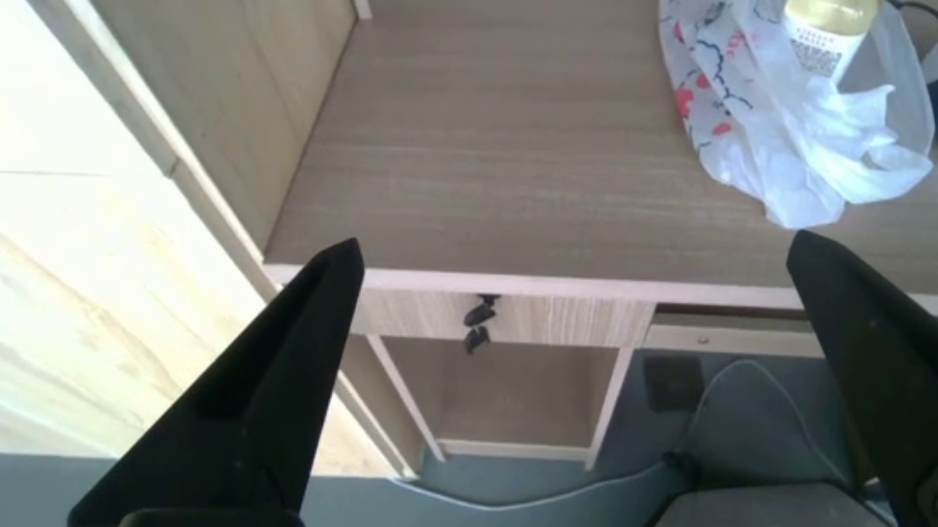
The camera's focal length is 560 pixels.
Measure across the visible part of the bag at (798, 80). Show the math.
True span: about 21.6 cm
Edges: (681, 113), (913, 49)
Span in the image = sqrt((913 - 681)^2 + (113 - 49)^2) = 241 px
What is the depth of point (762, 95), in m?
0.414
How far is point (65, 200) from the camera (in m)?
0.344
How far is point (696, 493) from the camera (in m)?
0.962
